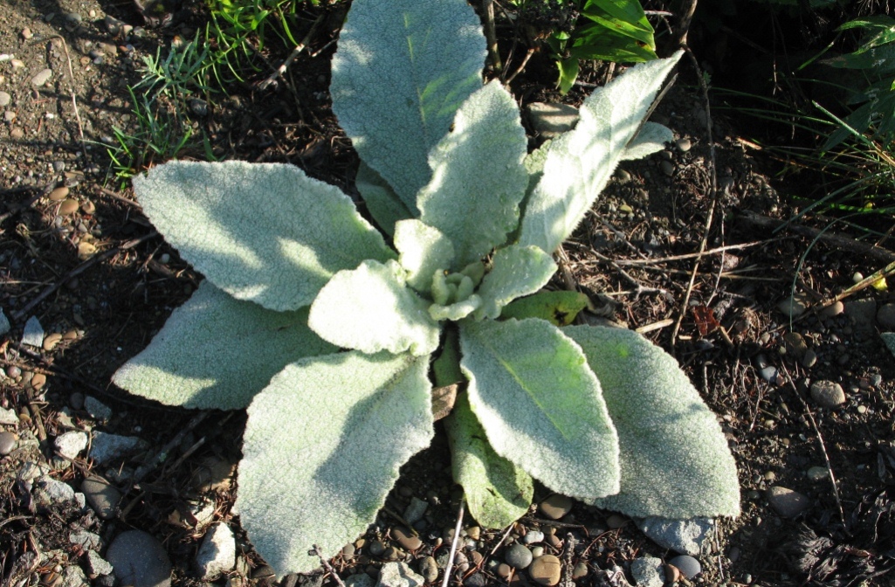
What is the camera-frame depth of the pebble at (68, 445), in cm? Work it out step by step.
Opposite edges: (53, 443), (87, 443)
Physical span parallel to the image plane ≈ 2.4 cm
Span in pixels = 87 - 53 = 34 px
Focal length ≈ 1490 px
Distance = focal length · physical span / span in pixels = 1490 · 2.4 / 34 = 105.2 cm
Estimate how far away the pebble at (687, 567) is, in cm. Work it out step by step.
Opposite edges: (676, 556), (697, 574)
Physical span parallel to the image plane ≈ 1.9 cm
Span in pixels = √((697 - 676)² + (574 - 556)²) = 28 px
Distance = focal length · physical span / span in pixels = 1490 · 1.9 / 28 = 101.1 cm
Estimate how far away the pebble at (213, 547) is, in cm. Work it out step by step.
Opposite edges: (215, 524), (215, 579)
Physical span parallel to the image plane ≈ 3.7 cm
Span in pixels = 579 - 524 = 55 px
Distance = focal length · physical span / span in pixels = 1490 · 3.7 / 55 = 100.2 cm
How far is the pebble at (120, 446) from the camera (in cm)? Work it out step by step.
Opposite edges: (91, 439), (145, 447)
Physical span parallel to the image plane ≈ 3.9 cm
Span in pixels = √((145 - 91)² + (447 - 439)²) = 55 px
Distance = focal length · physical span / span in pixels = 1490 · 3.9 / 55 = 105.7 cm
